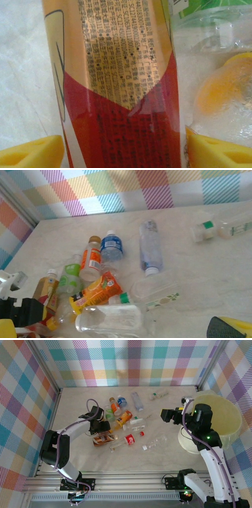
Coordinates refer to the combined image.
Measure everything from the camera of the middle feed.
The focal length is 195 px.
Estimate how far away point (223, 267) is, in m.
0.426
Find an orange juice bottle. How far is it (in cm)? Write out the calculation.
Location: (98, 291)
Opposite edges: (55, 319), (116, 281)
Size in pixels = sqrt((116 - 55)**2 + (319 - 281)**2) = 72 px
True size ~ 18.5 cm
Distance from the camera = focal length * true size / size in pixels = 195 * 18.5 / 72 = 50.1 cm
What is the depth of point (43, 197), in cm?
82.2
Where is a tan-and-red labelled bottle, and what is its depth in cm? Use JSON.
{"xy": [47, 291], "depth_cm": 53.2}
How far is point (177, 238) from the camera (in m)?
0.532
